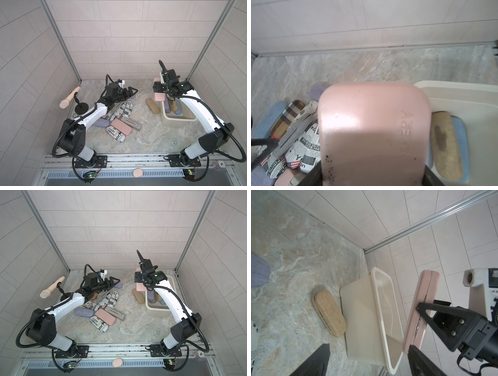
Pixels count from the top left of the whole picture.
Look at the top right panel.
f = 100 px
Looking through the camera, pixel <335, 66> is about 48.3 cm away.
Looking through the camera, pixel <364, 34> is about 43.8 cm away.
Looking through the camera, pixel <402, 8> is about 35.9 cm away.
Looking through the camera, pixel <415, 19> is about 38.8 cm away.
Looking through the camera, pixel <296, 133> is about 32.1 cm away.
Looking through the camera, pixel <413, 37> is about 45.4 cm away.
